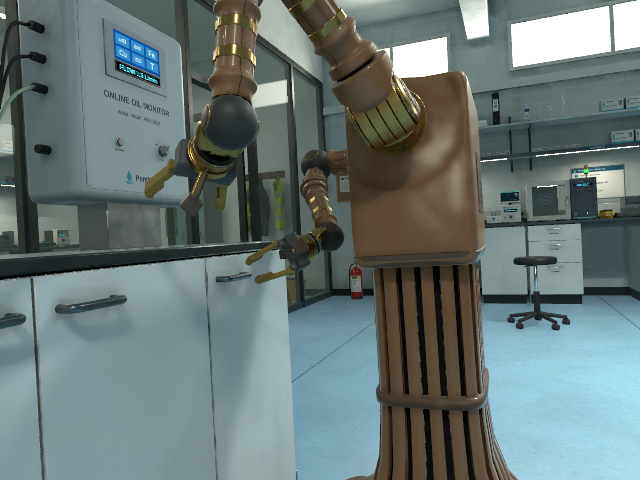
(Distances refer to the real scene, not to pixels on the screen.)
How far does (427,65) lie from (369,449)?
519.9 centimetres

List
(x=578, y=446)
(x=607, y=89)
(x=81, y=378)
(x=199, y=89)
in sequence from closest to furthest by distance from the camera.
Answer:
(x=81, y=378), (x=578, y=446), (x=607, y=89), (x=199, y=89)

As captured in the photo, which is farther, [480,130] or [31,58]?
[480,130]

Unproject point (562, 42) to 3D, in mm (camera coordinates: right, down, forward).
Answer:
(2726, -2220, 5423)

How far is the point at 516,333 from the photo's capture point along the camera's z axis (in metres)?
3.70

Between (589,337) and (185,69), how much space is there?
3581 millimetres

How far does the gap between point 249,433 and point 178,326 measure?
394 mm

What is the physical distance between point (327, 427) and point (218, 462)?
1117 millimetres

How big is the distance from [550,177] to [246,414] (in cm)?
530.4

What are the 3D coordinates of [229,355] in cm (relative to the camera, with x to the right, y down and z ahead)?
(-20.7, 26.4, 110.3)

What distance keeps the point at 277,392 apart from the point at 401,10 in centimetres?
566.3

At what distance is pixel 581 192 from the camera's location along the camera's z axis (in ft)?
16.28

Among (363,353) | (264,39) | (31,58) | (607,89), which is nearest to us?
(31,58)

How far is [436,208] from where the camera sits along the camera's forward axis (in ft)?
2.88

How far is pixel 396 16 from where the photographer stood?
19.727 ft

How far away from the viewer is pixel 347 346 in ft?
11.66

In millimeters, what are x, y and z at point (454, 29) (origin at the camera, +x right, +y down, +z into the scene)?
(1630, -2552, 5848)

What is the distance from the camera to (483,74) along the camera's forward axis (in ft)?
18.84

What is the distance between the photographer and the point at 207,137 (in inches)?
24.52

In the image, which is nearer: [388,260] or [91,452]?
[91,452]

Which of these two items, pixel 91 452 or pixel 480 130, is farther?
pixel 480 130

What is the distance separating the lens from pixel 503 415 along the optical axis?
2116 mm

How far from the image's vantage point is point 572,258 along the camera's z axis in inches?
190.09
